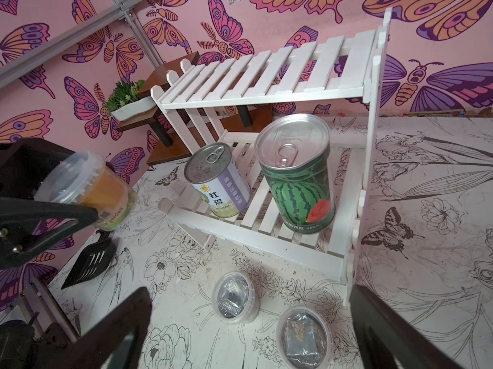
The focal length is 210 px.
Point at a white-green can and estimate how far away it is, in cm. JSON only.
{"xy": [219, 189], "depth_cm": 28.2}
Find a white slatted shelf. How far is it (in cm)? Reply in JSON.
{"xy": [265, 73], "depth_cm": 25.0}
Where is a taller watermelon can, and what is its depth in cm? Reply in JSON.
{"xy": [296, 182], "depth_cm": 19.6}
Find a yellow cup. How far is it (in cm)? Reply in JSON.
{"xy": [101, 192], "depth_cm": 20.7}
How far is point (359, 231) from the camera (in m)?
0.211
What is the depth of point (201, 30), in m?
0.635
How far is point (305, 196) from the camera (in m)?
0.211
